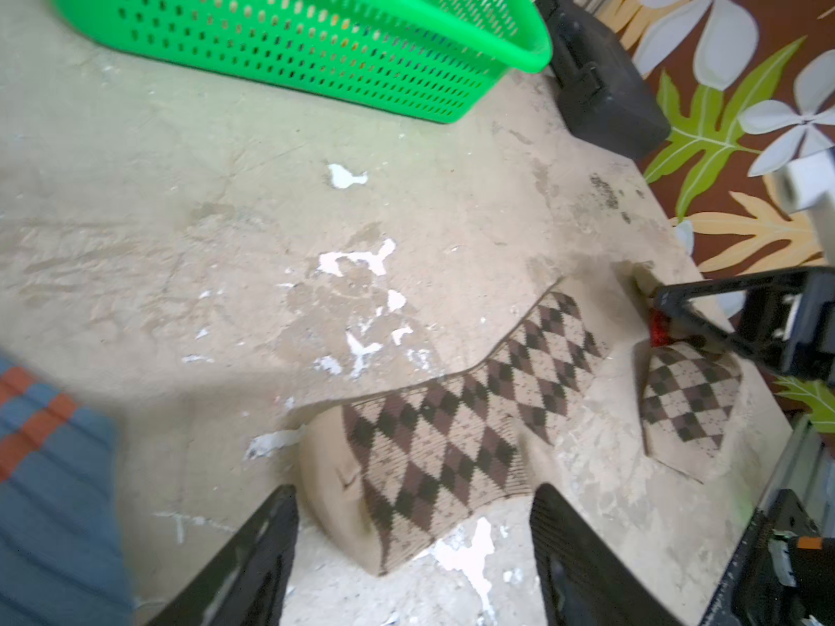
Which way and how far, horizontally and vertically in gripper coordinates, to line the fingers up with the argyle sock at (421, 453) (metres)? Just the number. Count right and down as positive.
0.001, 0.073
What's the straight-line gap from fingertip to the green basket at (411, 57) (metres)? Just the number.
0.277
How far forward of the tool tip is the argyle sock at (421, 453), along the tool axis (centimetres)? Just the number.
8.3
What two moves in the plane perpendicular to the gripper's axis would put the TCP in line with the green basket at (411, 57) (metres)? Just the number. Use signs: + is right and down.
-0.006, -0.125
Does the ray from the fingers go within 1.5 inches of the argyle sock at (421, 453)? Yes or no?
No
